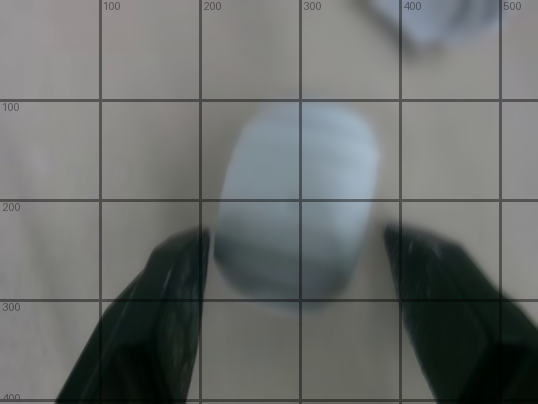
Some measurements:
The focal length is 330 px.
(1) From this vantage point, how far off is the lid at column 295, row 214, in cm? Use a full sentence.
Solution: The depth at the lid at column 295, row 214 is 8.7 cm.
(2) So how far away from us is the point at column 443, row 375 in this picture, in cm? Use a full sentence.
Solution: In this image, the depth of the point at column 443, row 375 is roughly 6.9 cm.
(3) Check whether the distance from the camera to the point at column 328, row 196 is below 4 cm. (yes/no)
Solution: no
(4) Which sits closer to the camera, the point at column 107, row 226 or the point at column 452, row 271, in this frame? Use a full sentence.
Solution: Checking the point at column 107, row 226 against the point at column 452, row 271, the one with less depth is the point at column 452, row 271.
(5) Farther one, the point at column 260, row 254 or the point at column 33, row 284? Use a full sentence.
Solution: Given the point at column 260, row 254 and the point at column 33, row 284, the farther one from the lens is the point at column 33, row 284.
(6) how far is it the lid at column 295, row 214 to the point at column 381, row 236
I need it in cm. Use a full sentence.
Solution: The actual distance between the lid at column 295, row 214 and the point at column 381, row 236 is close to 3.6 cm.
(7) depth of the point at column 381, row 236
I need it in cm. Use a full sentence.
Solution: The estimated depth of the point at column 381, row 236 from the camera is 10.6 cm.
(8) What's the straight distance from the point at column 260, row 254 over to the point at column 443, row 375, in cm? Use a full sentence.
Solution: The point at column 260, row 254 and the point at column 443, row 375 are 4.9 cm apart.
